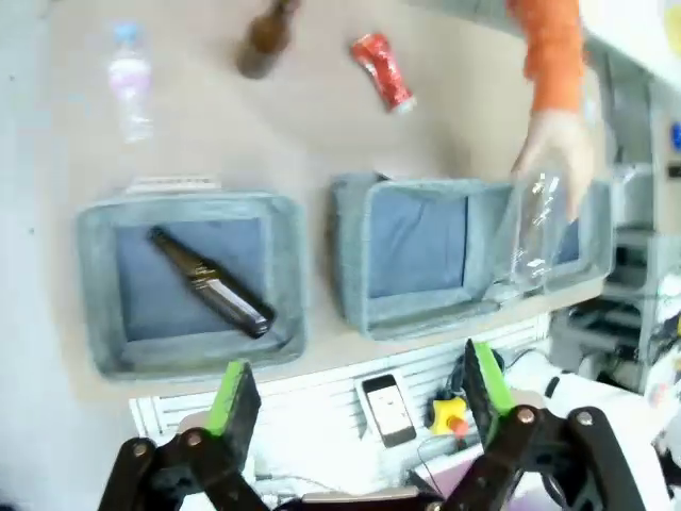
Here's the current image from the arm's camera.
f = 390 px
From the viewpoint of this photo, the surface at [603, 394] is 68 centimeters away.
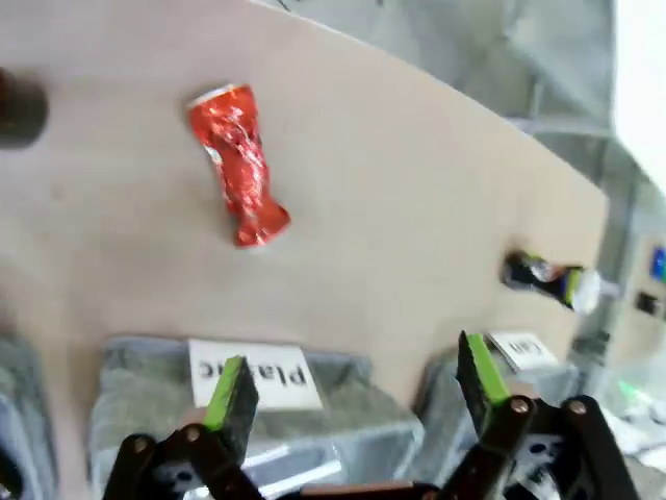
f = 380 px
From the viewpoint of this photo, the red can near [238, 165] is 26 centimeters away.
